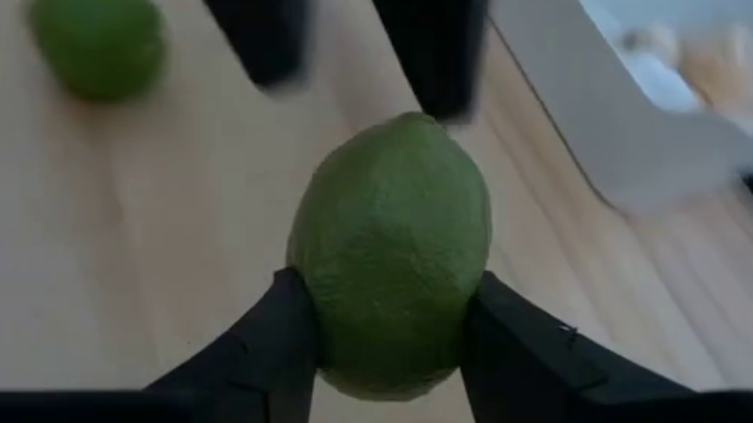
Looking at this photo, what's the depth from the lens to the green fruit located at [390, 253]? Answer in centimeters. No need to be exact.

~9 centimeters

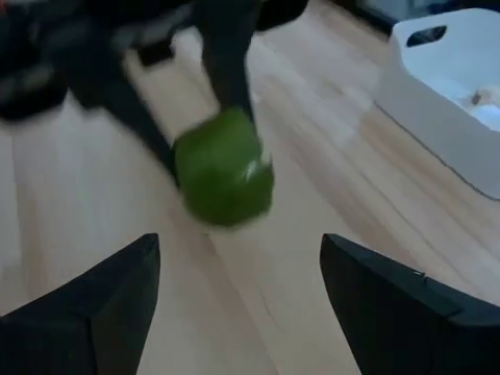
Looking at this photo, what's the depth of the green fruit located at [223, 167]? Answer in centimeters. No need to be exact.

~13 centimeters

